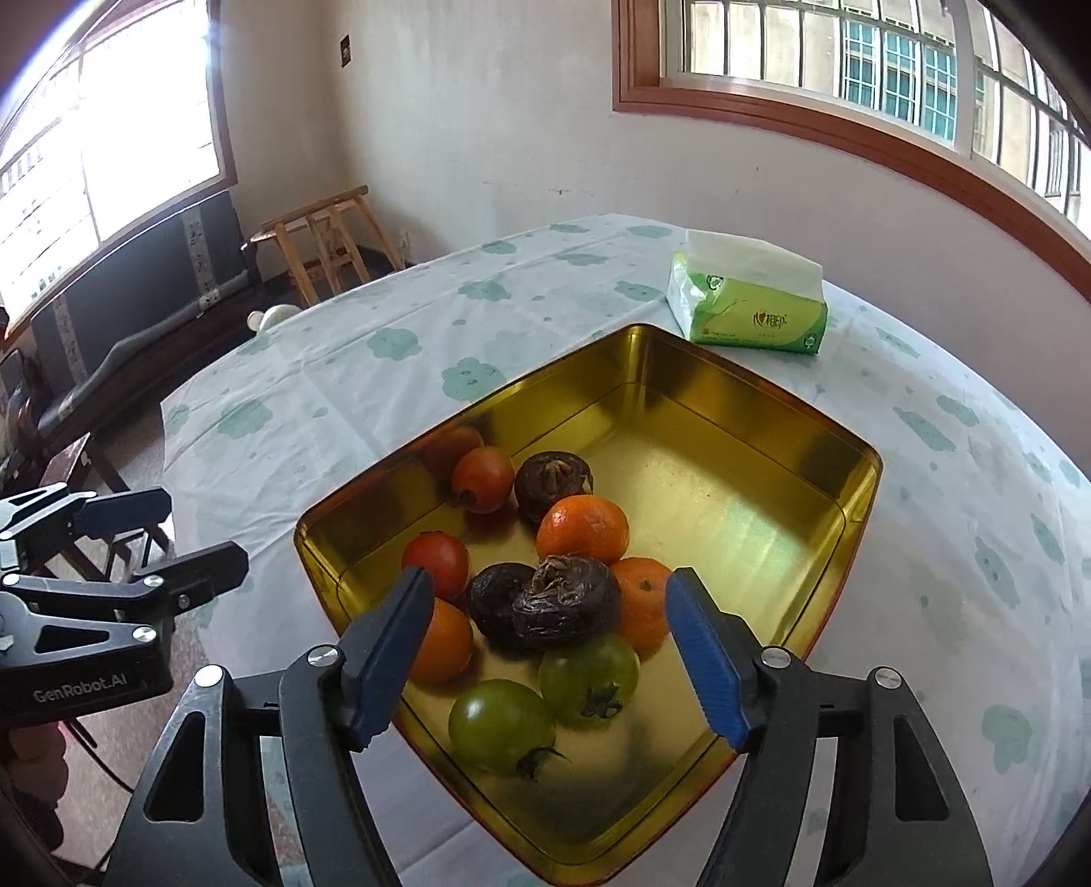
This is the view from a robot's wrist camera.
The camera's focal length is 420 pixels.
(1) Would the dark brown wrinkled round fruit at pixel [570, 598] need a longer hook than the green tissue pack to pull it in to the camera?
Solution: no
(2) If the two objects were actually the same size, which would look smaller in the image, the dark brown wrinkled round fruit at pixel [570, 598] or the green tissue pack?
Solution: the green tissue pack
